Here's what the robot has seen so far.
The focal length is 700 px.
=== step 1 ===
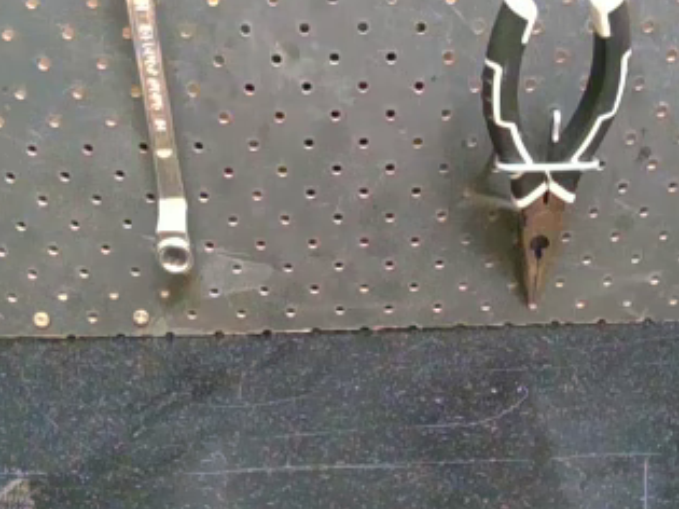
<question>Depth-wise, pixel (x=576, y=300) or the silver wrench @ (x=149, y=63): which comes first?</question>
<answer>silver wrench @ (x=149, y=63)</answer>
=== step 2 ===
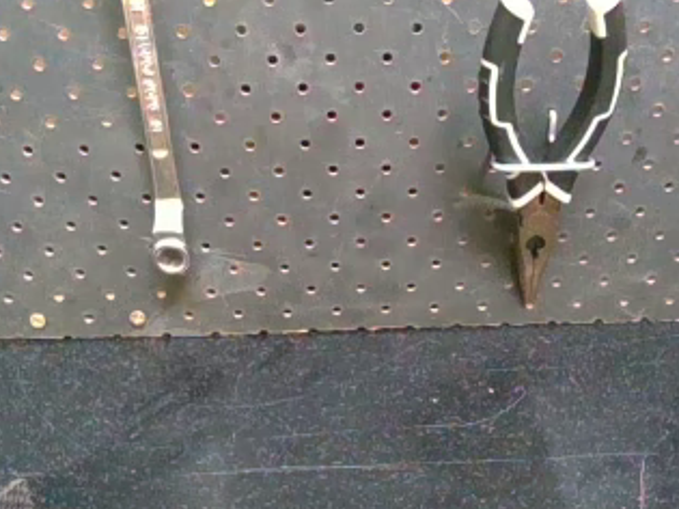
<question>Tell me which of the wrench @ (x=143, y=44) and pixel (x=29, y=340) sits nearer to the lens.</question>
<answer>wrench @ (x=143, y=44)</answer>
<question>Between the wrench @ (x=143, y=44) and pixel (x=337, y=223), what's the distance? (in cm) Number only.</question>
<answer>12.3</answer>
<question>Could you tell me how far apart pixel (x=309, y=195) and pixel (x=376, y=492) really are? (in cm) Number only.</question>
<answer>14.3</answer>
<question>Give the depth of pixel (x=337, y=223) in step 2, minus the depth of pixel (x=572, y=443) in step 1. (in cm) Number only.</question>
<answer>4.8</answer>
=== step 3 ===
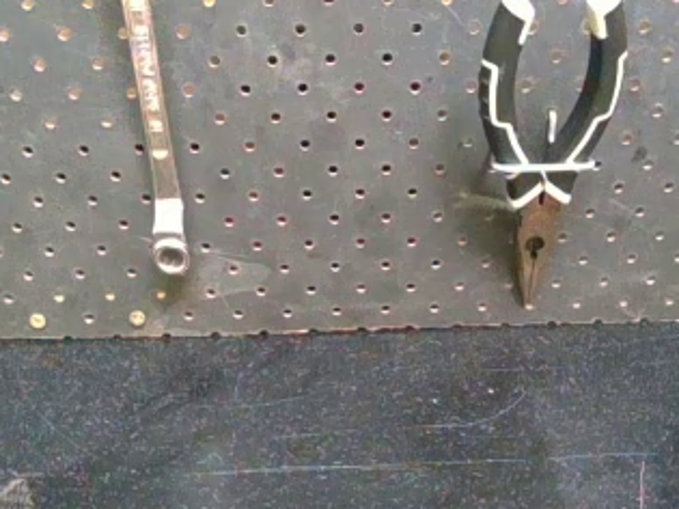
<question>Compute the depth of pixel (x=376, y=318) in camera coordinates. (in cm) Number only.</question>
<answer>37.6</answer>
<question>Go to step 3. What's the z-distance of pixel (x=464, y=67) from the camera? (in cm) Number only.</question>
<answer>31.8</answer>
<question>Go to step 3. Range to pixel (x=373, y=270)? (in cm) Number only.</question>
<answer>36.3</answer>
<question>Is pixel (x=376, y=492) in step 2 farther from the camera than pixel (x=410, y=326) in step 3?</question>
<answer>no</answer>
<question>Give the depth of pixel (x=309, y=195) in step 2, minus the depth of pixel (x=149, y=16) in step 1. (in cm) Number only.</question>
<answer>5.6</answer>
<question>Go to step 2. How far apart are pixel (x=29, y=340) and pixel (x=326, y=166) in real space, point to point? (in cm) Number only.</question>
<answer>18.7</answer>
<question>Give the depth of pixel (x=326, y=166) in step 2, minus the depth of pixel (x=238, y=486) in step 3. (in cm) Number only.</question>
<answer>4.6</answer>
